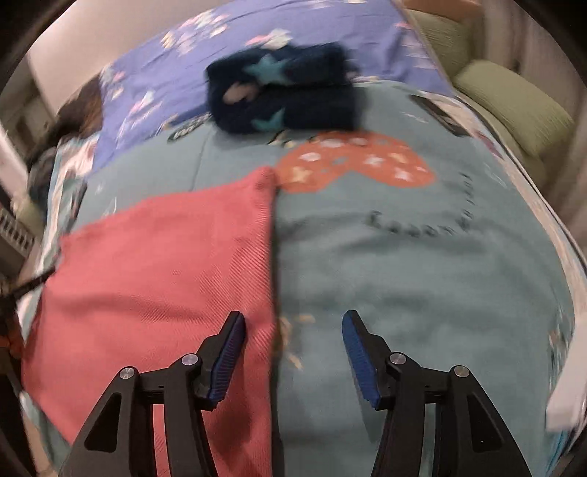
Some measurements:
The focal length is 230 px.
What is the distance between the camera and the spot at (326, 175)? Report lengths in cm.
18.5
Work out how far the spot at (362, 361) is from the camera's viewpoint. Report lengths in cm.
8.3
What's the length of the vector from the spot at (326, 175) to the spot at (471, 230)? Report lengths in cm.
13.5
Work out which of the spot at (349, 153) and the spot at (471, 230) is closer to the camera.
spot at (471, 230)
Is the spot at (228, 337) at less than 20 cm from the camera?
Yep
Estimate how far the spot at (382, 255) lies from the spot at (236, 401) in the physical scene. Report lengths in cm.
12.2
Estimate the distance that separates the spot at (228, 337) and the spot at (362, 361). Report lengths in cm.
6.0
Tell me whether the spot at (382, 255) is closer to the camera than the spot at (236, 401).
Nope
